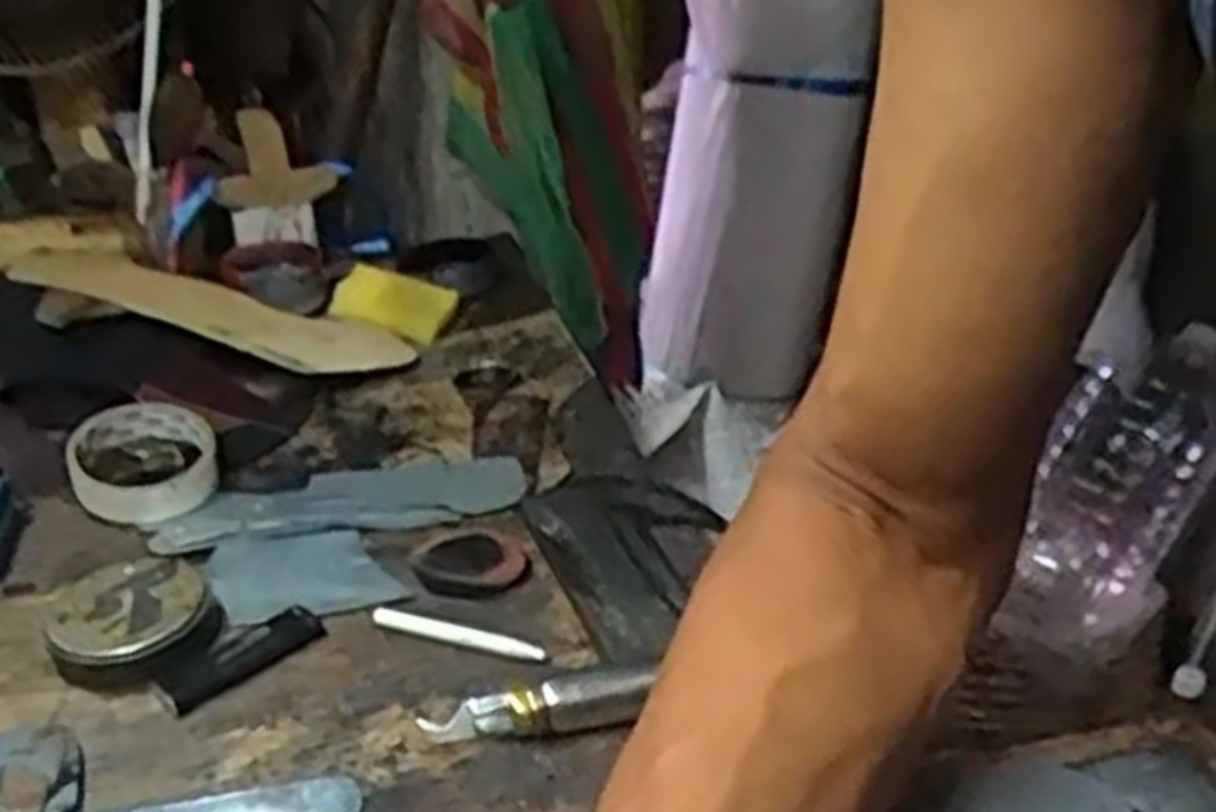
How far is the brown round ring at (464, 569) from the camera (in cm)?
63.2
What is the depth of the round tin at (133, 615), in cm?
60.2
